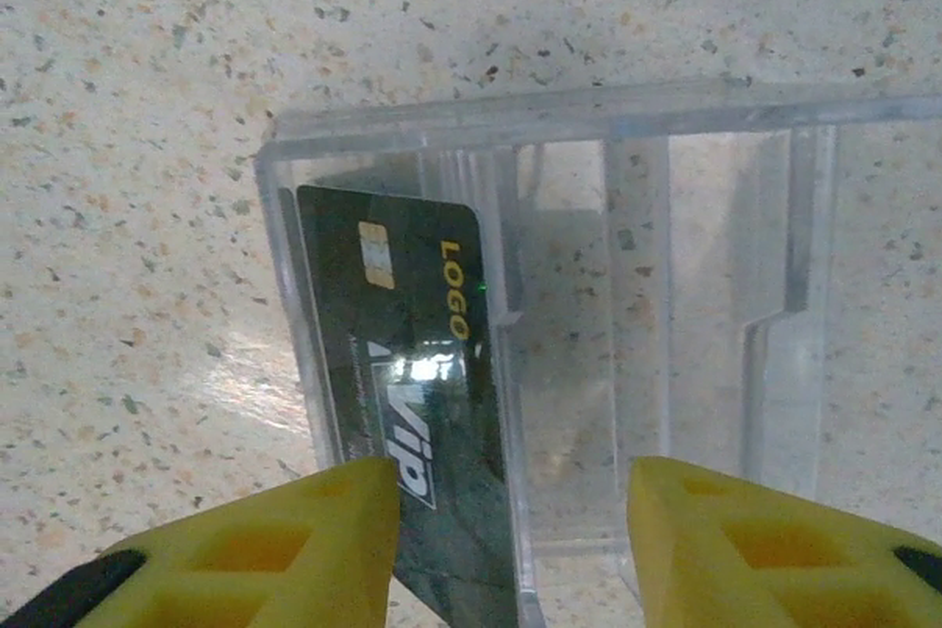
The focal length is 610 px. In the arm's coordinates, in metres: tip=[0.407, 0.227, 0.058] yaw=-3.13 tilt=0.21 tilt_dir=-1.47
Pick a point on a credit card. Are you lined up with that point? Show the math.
Credit card: at (410, 347)
Spot straight below the gripper: (511, 460)
Gap right in the image ≈ -0.017 m
Gap up in the image ≈ 0.018 m
Image right, in the arm's axes = (cos(yaw), sin(yaw)) = (cos(-3.13), sin(-3.13)) = (-1.000, -0.012)
Image up, in the arm's axes = (-sin(yaw), cos(yaw)) = (0.012, -1.000)
Move = gap right × image right + gap up × image up = -0.017 × (-1.000, -0.012) + 0.018 × (0.012, -1.000) = (0.017, -0.018) m
Goal = tip + move = (0.407, 0.227) + (0.017, -0.018) = (0.424, 0.209) m
Distance to move = √(0.017² + (-0.018)²) = 0.025 m
Lined up (within 0.02 m)? 0.025 ≥ 0.02, so no
